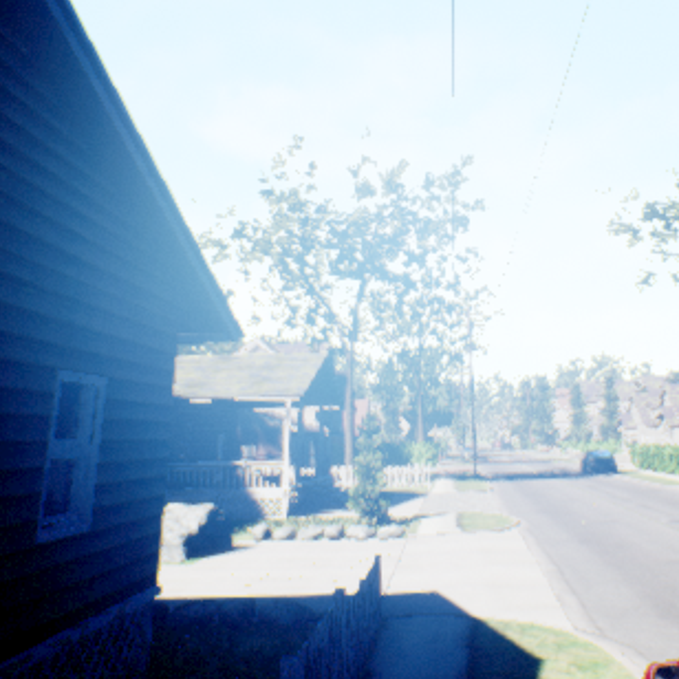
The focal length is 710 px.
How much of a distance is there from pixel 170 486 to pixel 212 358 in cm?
632

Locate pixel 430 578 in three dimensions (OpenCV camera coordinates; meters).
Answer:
(2.00, 4.76, 15.52)

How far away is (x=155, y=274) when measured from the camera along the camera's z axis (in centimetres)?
984

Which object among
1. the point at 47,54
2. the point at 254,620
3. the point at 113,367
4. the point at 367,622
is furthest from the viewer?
the point at 254,620

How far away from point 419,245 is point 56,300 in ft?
133

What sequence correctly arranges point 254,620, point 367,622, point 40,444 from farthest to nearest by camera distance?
point 254,620 > point 367,622 > point 40,444

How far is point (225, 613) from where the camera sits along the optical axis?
1244cm

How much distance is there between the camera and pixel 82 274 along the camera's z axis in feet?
26.2

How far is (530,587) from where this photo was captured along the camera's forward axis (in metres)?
14.2

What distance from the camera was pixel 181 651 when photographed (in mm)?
11355

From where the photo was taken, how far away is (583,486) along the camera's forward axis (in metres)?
39.7

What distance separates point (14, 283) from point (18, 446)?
1470mm

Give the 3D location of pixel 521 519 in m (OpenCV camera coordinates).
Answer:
(6.47, 6.04, 25.41)

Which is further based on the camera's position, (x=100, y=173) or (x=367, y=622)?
(x=367, y=622)

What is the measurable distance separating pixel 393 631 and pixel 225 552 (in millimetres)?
10112

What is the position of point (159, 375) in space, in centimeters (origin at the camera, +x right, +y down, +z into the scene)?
(-235, 38, 1012)

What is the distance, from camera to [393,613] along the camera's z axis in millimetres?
12763

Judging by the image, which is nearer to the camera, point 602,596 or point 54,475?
point 54,475

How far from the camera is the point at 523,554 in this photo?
58.8 ft

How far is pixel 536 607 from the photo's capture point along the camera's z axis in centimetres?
1260

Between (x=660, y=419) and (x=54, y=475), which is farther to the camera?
(x=660, y=419)

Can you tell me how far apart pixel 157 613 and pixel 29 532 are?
5973 millimetres

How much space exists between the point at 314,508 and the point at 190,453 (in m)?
5.86
